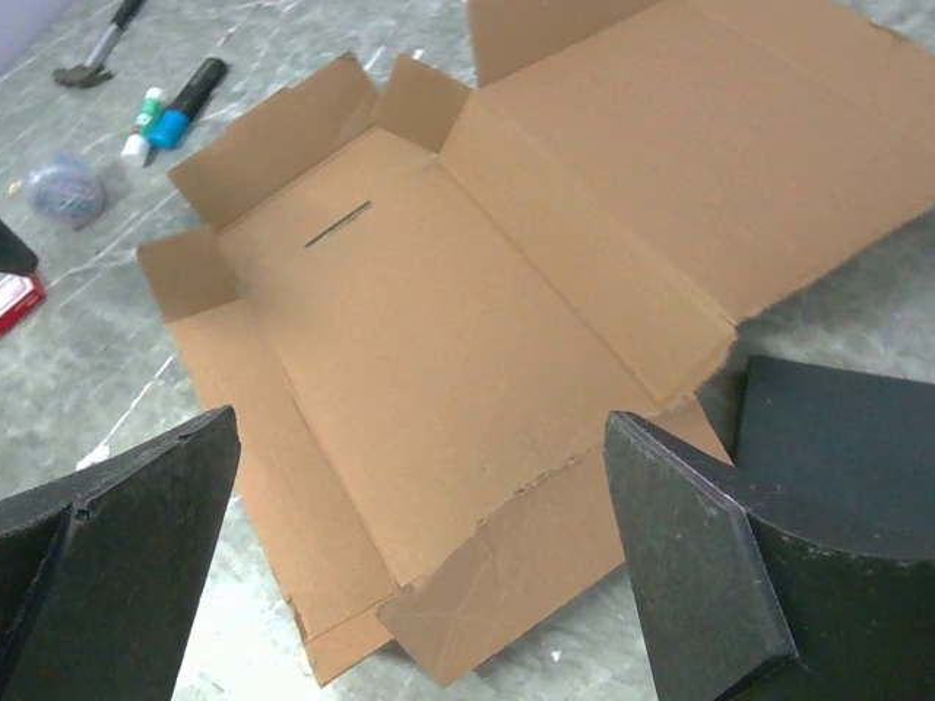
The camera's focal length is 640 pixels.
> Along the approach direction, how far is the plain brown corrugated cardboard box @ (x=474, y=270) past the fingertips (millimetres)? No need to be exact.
about 238 millimeters
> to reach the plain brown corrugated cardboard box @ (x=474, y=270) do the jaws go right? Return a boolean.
true
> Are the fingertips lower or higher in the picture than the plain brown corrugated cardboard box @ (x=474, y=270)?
lower
